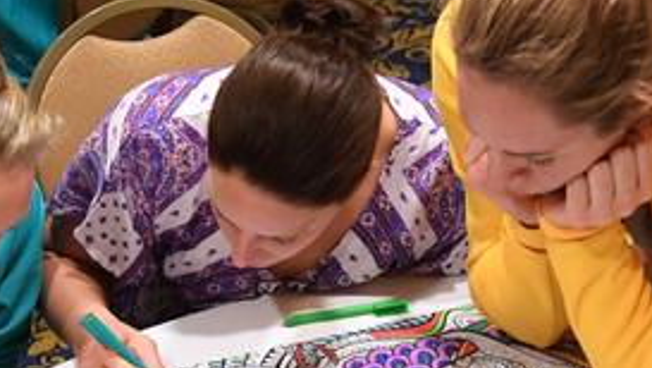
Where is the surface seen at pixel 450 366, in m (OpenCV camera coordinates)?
(0.15, 0.22, 1.79)

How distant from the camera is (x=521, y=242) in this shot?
1784mm

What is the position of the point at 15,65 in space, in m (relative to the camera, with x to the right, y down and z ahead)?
(-0.60, -0.23, 3.02)

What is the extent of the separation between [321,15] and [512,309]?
0.43 metres

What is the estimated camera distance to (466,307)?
1.92 m

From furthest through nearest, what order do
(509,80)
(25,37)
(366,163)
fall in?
(25,37)
(366,163)
(509,80)

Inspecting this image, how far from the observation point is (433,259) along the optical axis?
2.01 metres

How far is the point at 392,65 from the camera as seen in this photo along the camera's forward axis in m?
4.16

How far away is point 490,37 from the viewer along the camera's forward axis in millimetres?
1562

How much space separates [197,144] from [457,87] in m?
0.41

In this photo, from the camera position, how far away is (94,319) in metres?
1.80

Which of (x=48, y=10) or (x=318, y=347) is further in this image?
(x=48, y=10)

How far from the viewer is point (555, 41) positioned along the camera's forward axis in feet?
5.04

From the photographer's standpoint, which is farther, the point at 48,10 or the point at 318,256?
the point at 48,10

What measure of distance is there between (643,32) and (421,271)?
57 centimetres

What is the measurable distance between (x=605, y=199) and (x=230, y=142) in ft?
1.51

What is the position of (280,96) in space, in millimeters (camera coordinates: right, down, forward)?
(-53, -102, 1795)

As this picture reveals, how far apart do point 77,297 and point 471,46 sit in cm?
69

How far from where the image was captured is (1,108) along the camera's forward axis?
70.3 inches

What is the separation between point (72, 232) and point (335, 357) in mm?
447

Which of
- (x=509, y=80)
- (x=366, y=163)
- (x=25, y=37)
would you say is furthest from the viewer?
(x=25, y=37)

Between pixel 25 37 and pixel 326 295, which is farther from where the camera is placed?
pixel 25 37

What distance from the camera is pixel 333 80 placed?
5.96ft
